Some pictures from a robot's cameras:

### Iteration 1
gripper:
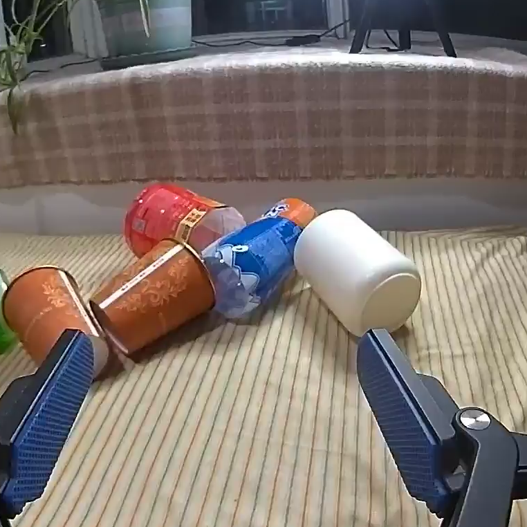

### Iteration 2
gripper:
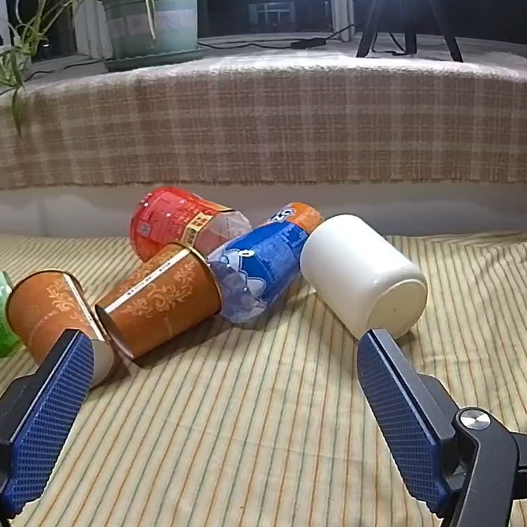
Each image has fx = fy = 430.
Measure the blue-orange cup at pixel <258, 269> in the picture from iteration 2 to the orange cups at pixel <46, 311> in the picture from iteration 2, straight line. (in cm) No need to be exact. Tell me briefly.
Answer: Around 16 cm.
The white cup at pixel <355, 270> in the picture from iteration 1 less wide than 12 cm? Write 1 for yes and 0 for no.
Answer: 1
